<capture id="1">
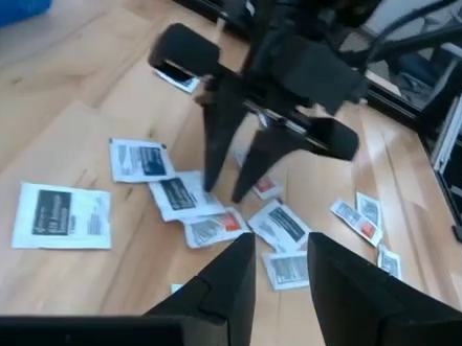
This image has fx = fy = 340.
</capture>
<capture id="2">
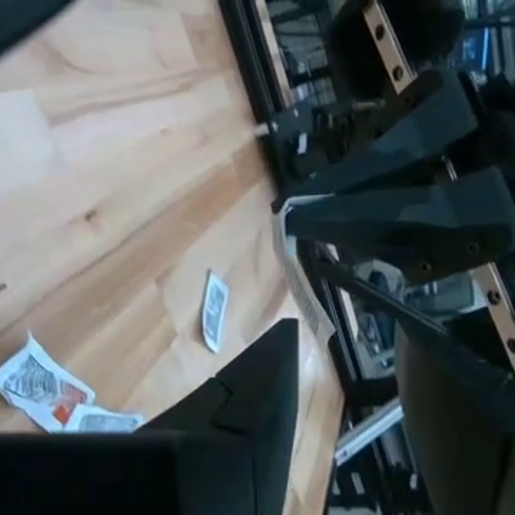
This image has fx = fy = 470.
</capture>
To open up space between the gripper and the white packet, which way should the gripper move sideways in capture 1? Right.
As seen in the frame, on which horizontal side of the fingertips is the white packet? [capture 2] Left.
